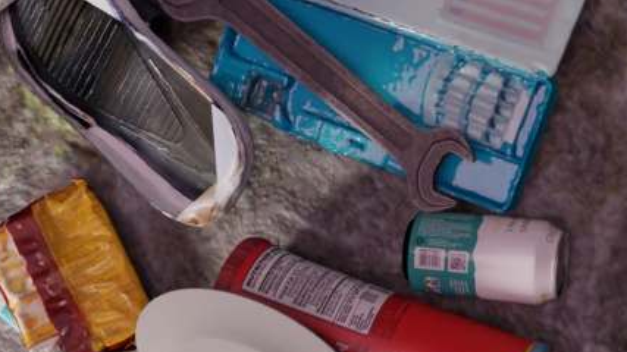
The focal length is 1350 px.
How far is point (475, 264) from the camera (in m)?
0.847
